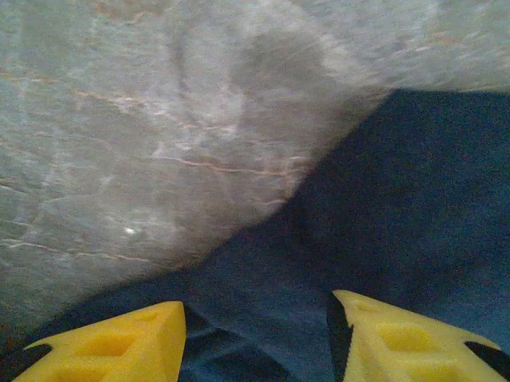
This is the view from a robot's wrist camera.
fingertip aim correction toward the navy garment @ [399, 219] (cm) = 4.8 right; 1.9 up
lens-to-navy garment distance (cm) = 10.3
